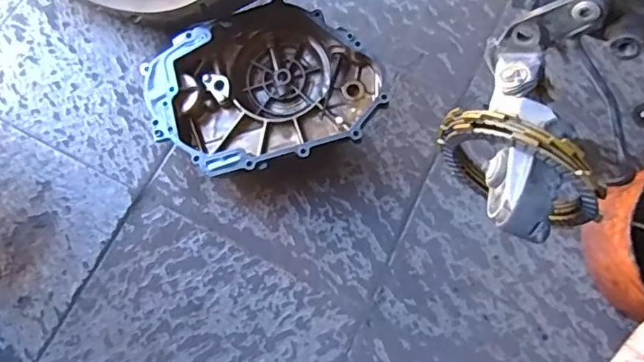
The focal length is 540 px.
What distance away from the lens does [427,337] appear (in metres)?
0.621

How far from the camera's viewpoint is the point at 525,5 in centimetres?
36.4

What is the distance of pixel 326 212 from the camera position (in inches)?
25.86

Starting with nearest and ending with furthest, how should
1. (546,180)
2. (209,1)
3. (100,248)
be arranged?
(546,180) → (209,1) → (100,248)

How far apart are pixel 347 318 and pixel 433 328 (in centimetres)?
9.5

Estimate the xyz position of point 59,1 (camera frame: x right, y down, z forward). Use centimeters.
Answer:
(-36.3, -24.8, 71.4)

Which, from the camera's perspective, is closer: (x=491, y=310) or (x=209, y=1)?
(x=209, y=1)

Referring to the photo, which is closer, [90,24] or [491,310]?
[491,310]

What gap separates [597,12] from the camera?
12.85 inches

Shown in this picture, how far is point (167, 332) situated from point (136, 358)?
0.042 m

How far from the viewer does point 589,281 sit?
2.108 ft

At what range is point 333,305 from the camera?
0.626 m

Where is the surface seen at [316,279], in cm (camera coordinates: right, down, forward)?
(-0.8, 11.1, 63.3)

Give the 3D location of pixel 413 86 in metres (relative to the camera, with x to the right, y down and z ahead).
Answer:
(0.118, -0.125, 0.708)

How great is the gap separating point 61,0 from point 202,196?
34.7cm

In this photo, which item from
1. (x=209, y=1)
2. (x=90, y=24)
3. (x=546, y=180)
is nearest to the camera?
(x=546, y=180)

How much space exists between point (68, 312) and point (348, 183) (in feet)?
1.162

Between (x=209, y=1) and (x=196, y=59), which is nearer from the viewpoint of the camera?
(x=209, y=1)

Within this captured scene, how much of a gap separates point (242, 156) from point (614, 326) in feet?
1.486

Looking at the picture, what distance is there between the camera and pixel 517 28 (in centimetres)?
36.2

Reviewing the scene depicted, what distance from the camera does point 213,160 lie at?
1.976 ft

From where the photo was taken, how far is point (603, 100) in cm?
71.0

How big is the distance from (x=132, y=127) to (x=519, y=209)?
49.6 centimetres
